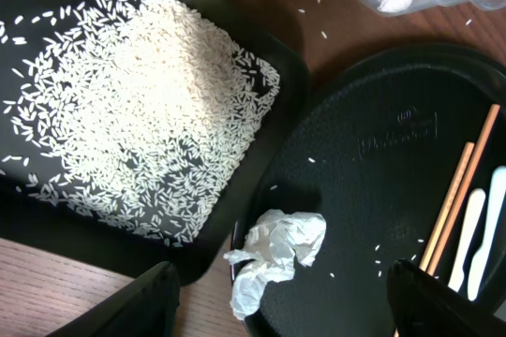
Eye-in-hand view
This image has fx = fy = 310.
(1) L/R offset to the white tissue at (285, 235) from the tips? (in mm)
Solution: right: 2 millimetres
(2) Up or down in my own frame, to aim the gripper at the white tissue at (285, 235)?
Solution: down
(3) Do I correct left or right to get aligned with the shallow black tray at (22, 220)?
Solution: left
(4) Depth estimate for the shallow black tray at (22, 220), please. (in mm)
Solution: 196 millimetres
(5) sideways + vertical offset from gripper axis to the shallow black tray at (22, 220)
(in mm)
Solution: left: 169 millimetres, down: 44 millimetres
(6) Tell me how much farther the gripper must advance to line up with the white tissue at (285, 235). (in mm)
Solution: 121 millimetres
